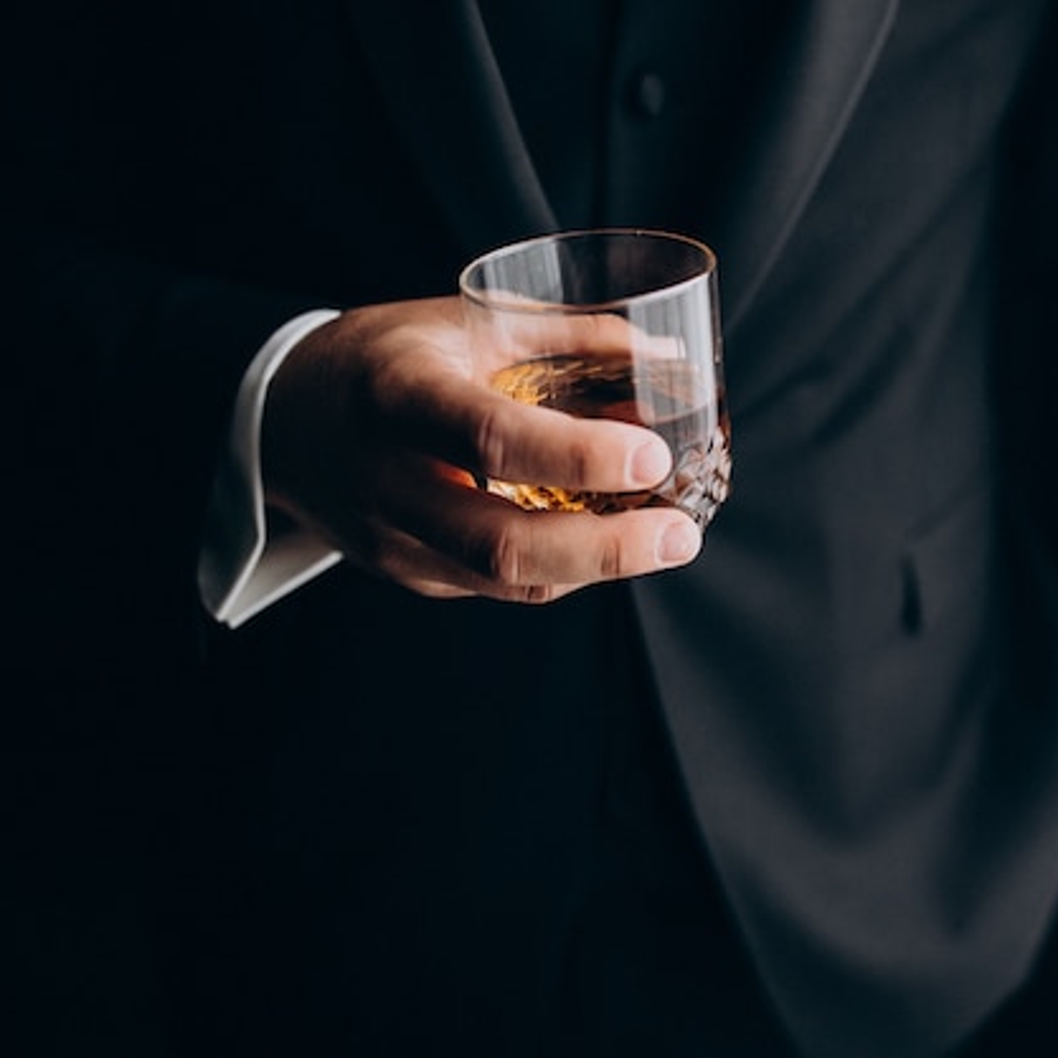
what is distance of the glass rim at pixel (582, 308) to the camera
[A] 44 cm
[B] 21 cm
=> A
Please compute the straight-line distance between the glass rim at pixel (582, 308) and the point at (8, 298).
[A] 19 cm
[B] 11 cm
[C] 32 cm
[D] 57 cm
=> C
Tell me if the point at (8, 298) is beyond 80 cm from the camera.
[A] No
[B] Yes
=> A
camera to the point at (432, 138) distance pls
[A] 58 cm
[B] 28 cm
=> A
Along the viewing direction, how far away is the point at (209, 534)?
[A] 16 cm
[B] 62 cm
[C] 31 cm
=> B
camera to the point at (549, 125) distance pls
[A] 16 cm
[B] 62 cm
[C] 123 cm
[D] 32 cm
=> B
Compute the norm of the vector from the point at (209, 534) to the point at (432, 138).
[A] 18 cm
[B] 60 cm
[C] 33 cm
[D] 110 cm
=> A
